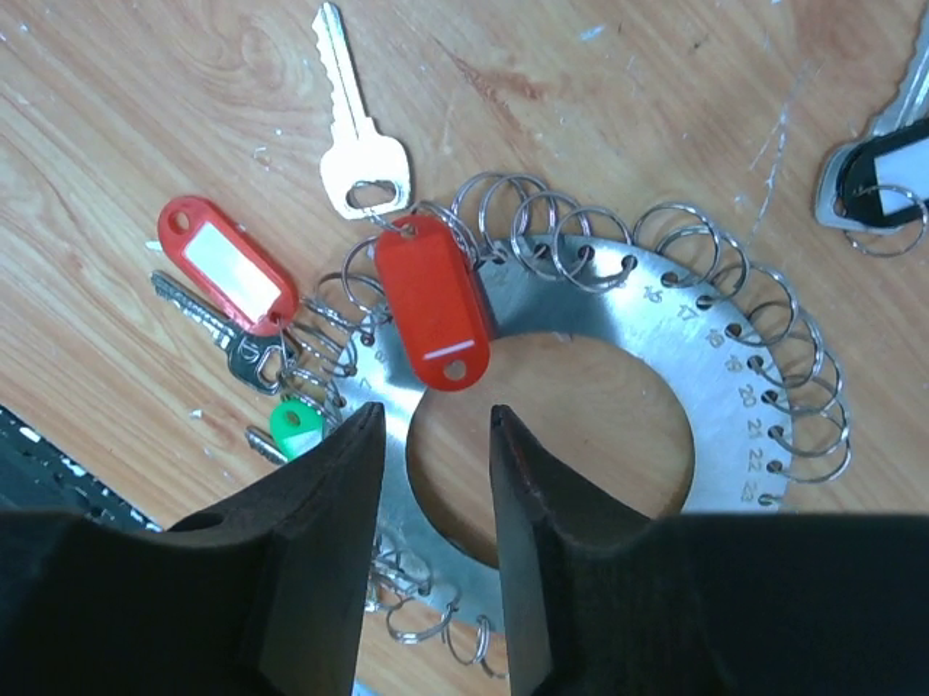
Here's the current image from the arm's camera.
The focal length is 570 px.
- Which sideways direction, left or right, would not bring the gripper nearer to the green tag seen at column 298, row 428 as the camera sees it?
- right
- If the camera photo were rotated 180 degrees, which side of the key seen at column 363, row 158 would the white label seen at column 211, row 253 appear on: left or right?
- right
- In standard image coordinates, where y grows downward, which of the white label seen at column 211, row 253 or the green tag seen at column 298, row 428 has the larger y value?
- the green tag
